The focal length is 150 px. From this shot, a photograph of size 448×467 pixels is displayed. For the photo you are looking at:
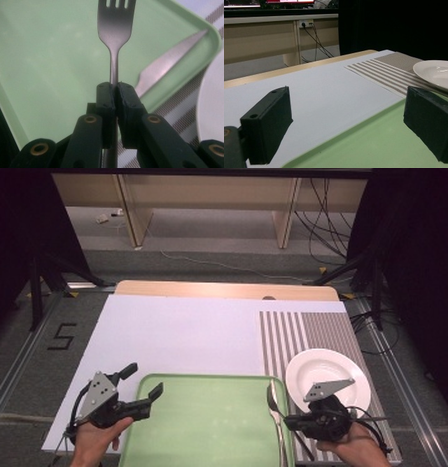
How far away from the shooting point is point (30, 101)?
0.663 ft

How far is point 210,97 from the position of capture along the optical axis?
14.3 cm

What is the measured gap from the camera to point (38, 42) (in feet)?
0.766

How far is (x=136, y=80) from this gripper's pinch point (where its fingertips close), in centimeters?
8.5

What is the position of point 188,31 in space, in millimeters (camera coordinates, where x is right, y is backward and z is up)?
(98, -203, 67)

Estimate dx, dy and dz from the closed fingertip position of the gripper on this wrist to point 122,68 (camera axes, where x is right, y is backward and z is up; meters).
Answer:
(0.013, -0.088, 0.027)

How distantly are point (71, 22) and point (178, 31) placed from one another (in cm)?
15.8

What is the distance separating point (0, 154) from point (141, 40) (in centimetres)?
25.9

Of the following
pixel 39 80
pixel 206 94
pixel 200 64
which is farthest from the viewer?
pixel 39 80

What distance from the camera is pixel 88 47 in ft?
0.716

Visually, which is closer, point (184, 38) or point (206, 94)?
point (206, 94)

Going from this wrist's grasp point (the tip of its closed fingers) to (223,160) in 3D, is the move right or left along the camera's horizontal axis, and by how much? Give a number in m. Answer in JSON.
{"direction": "right", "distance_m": 0.037}

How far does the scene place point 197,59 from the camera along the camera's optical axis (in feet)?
0.622

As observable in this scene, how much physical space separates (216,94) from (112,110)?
11.5 centimetres

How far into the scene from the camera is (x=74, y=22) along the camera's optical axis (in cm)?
23.7

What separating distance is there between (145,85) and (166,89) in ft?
0.077

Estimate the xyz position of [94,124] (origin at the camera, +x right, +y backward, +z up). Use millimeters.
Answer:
(-8, -66, -17)

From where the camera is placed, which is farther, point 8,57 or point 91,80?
point 8,57

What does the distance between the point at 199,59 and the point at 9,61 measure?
270 millimetres

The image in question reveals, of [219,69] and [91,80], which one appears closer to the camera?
[219,69]

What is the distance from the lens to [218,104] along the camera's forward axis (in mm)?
142

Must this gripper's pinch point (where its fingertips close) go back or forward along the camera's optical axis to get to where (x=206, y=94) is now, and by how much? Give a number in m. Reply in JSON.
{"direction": "forward", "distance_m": 0.030}

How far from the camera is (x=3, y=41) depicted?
0.245m

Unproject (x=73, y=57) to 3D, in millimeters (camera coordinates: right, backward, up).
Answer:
(-56, -216, 38)

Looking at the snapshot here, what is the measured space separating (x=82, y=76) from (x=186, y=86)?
0.419 feet

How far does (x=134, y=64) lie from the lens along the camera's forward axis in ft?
0.656

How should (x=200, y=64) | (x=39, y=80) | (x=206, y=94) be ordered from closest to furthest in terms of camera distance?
1. (x=206, y=94)
2. (x=200, y=64)
3. (x=39, y=80)
